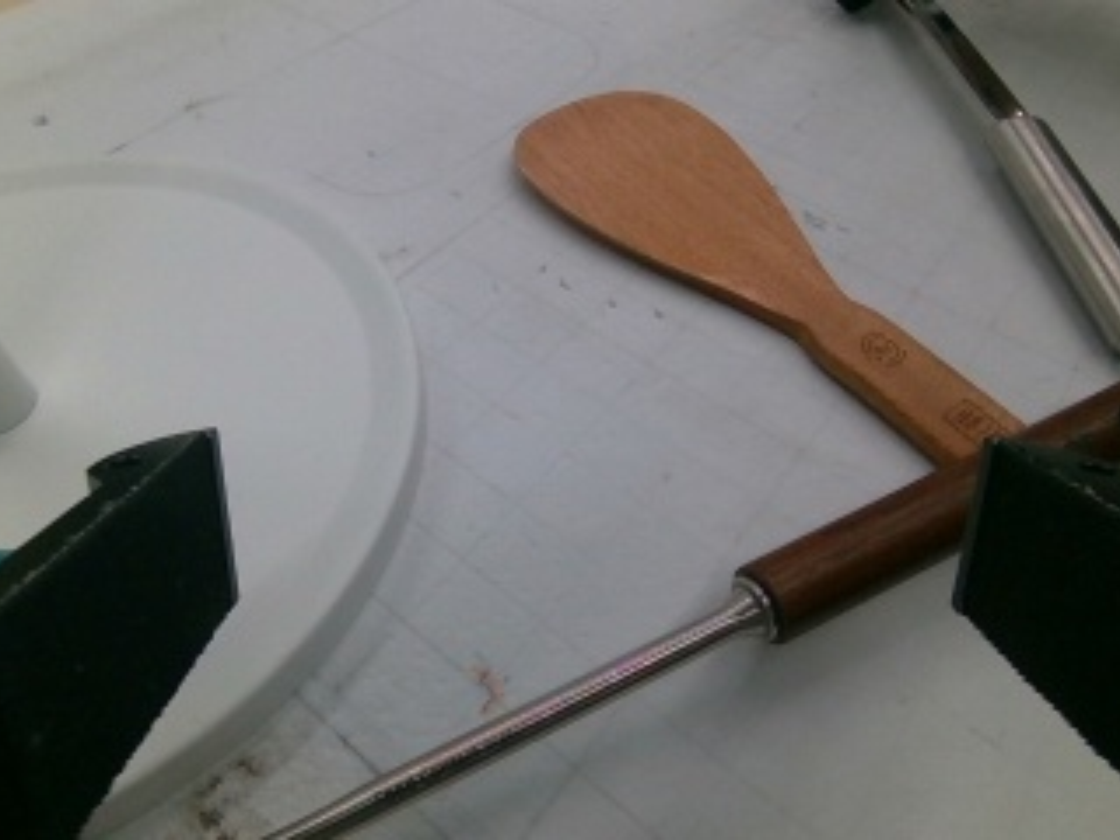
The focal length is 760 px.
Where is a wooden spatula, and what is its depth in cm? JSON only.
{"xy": [628, 159], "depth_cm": 26.3}
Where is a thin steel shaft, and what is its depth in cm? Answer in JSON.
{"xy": [561, 708], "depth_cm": 14.5}
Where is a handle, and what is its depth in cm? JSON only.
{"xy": [866, 351], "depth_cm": 20.7}
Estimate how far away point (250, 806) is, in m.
0.144
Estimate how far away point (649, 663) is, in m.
0.149
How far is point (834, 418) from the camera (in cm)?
20.5
